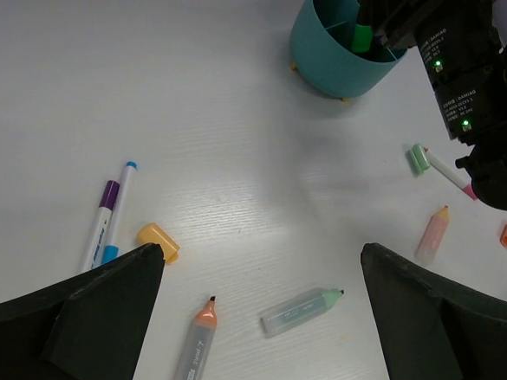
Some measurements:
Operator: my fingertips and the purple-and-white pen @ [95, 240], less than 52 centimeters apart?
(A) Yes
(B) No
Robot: (A) Yes
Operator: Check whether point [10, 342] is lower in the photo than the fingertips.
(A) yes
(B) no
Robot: (A) yes
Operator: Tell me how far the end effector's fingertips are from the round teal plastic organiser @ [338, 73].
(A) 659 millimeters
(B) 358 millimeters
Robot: (B) 358 millimeters
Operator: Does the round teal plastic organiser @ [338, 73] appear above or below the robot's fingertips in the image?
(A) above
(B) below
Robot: (A) above
